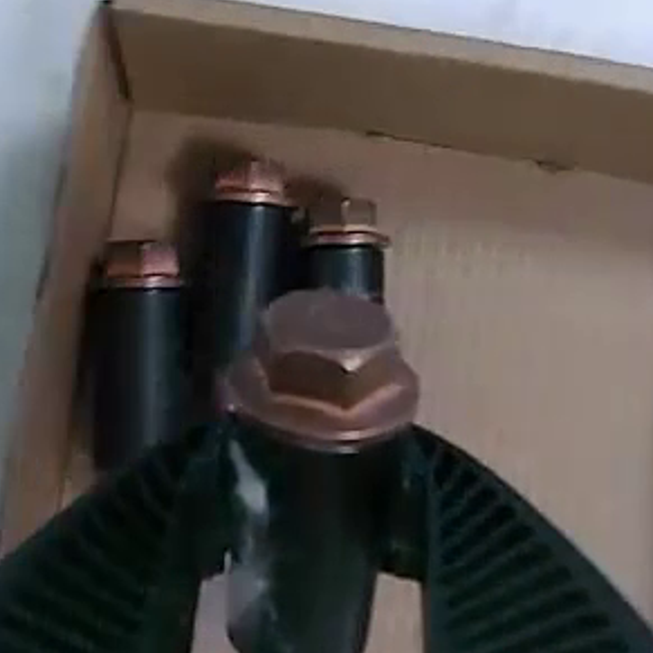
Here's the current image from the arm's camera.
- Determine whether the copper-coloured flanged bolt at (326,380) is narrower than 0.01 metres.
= No
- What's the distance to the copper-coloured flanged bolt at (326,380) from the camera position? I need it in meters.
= 0.109
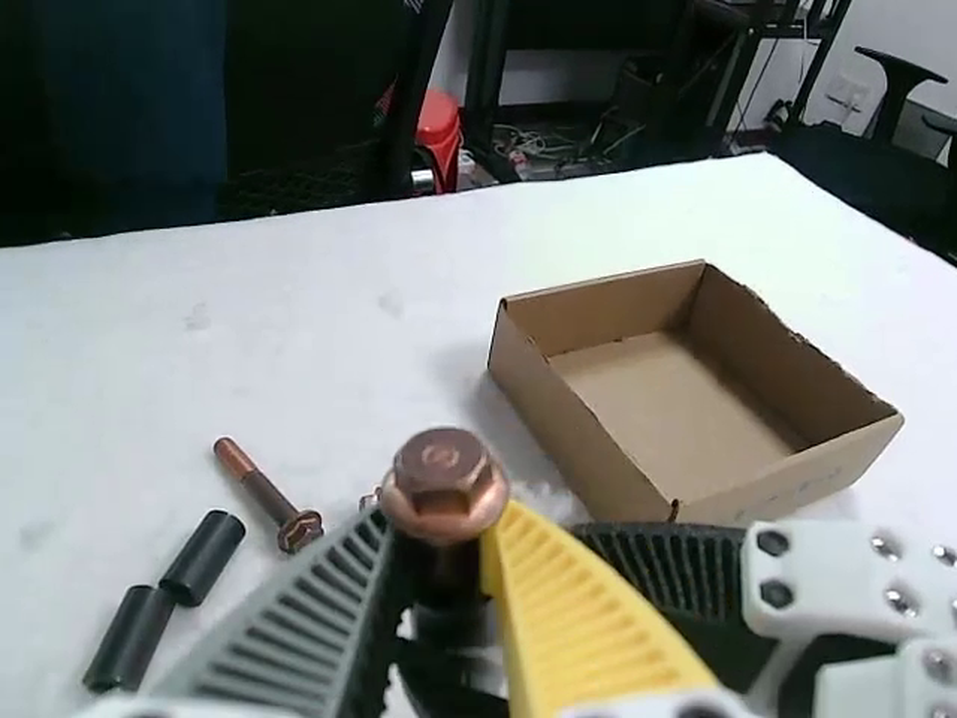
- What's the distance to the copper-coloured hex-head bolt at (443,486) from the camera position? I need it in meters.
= 0.099
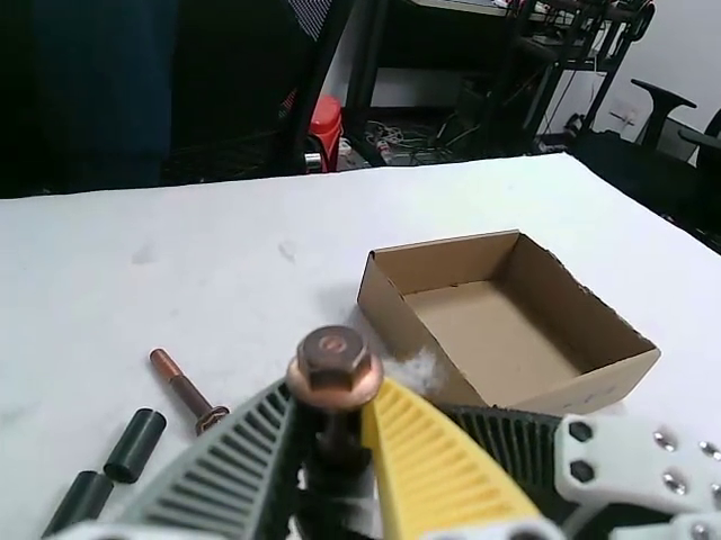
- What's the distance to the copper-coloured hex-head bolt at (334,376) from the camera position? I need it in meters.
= 0.098
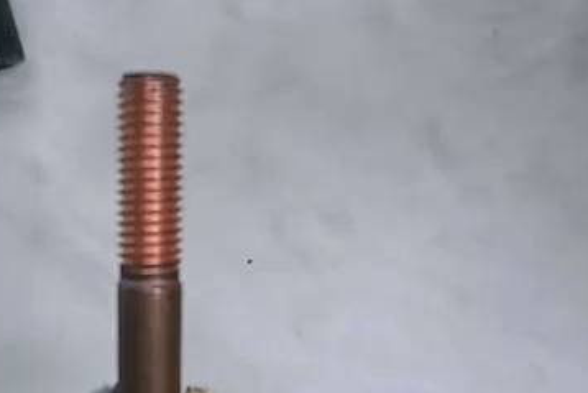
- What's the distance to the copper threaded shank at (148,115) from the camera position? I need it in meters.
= 0.111
